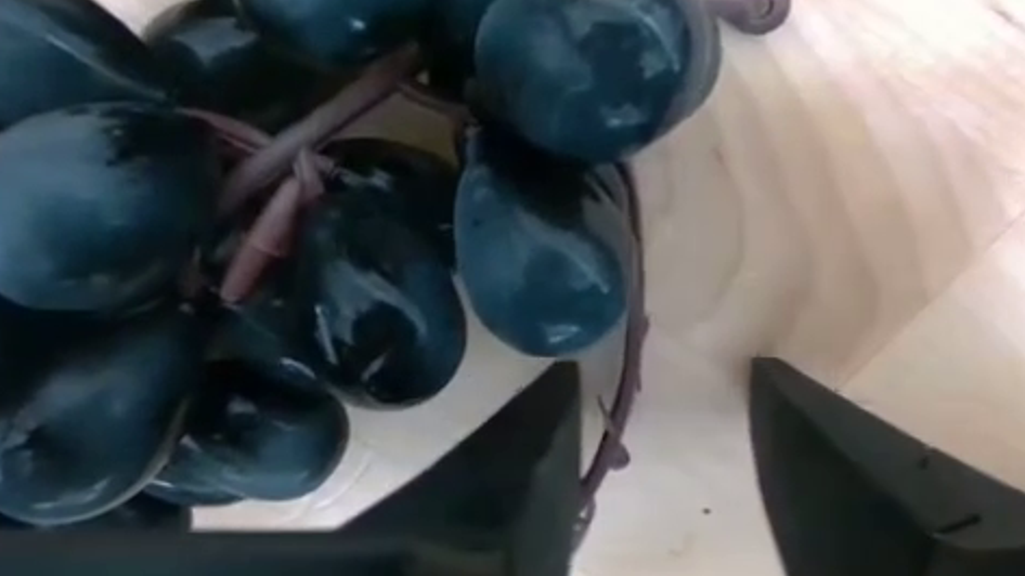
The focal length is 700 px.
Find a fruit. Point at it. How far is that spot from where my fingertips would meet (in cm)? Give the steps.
Where the fingertips would meet: pixel (662, 385), depth ≈ 10.9 cm
Fruit: pixel (83, 204), depth ≈ 6.1 cm
Ahead = object depth - fingertip depth = 6.1 - 10.9 = -4.8 cm
Right of the fingertips ≈ -5.5 cm
Down from the fingertips ≈ -2.4 cm
Straight-line distance = sqrt(ahead^2 + right^2 + down^2) = sqrt((-4.8)^2 + (-5.5)^2 + (-2.4)^2) = 7.7 cm
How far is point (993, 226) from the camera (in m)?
0.10
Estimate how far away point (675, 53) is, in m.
0.06
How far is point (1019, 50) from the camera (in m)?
0.09
